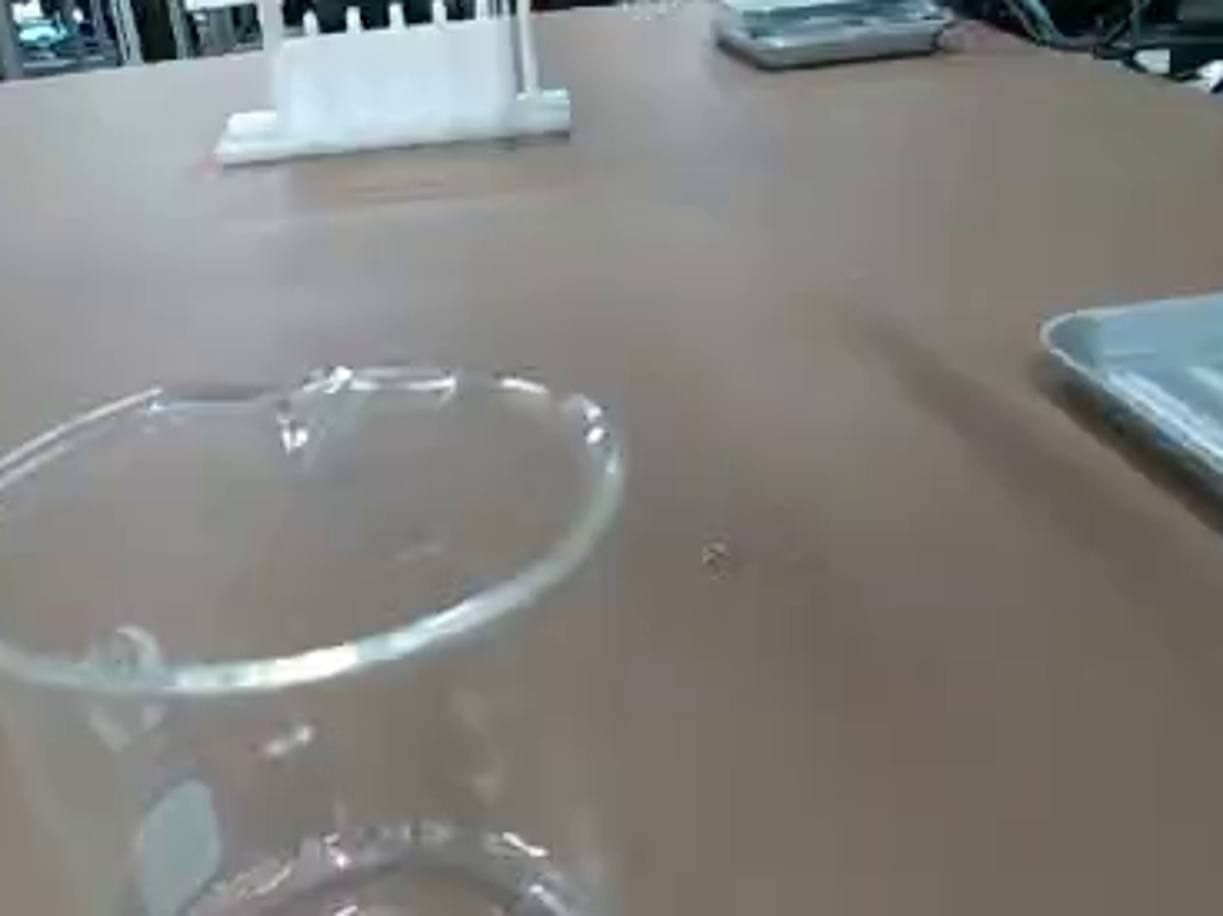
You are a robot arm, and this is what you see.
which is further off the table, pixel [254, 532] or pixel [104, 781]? Pixel [254, 532] is higher.
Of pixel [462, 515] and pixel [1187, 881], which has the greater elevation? It's pixel [462, 515].
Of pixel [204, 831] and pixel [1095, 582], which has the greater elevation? Pixel [204, 831] is higher.
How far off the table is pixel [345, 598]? Its height is 6.8cm.
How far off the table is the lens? It's 15.9cm up.
